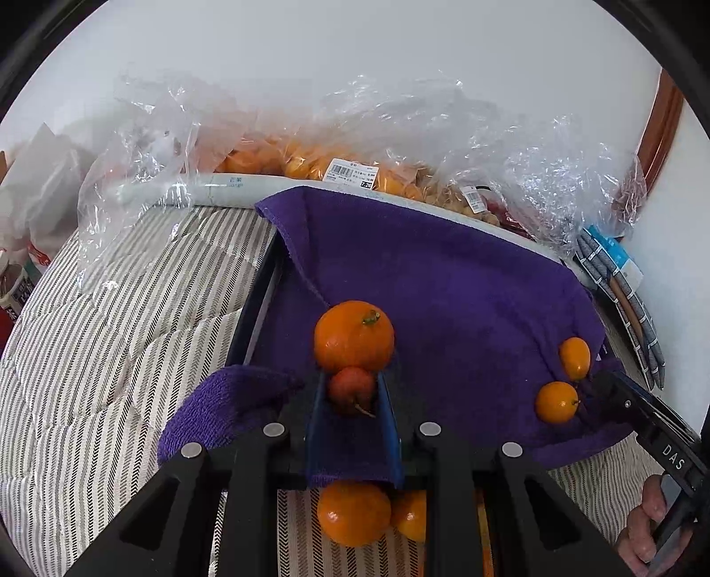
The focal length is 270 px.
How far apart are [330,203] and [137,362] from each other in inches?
7.37

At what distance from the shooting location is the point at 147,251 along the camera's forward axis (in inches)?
7.19

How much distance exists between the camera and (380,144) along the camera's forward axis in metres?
0.299

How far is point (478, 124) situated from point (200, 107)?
339mm

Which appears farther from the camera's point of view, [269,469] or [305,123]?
[305,123]

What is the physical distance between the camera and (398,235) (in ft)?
0.754

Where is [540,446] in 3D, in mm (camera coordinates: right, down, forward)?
(130, 95, 137)

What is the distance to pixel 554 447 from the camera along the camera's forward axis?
0.109 metres

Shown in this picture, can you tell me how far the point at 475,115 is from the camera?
0.275 meters

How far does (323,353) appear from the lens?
5.19 inches

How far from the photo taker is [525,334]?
0.662 ft

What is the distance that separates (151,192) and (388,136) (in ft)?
0.912

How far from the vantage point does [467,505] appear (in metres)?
0.045

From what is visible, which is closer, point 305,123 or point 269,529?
point 269,529

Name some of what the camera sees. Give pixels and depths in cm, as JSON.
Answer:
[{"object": "purple towel", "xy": [443, 284], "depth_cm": 21.9}, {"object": "small red fruit", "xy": [350, 389], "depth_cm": 11.3}, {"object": "mandarin", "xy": [353, 335], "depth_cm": 12.9}]

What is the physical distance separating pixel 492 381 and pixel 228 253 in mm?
221

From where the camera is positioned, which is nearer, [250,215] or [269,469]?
[269,469]

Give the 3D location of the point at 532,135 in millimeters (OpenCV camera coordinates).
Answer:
(247, -235, 254)
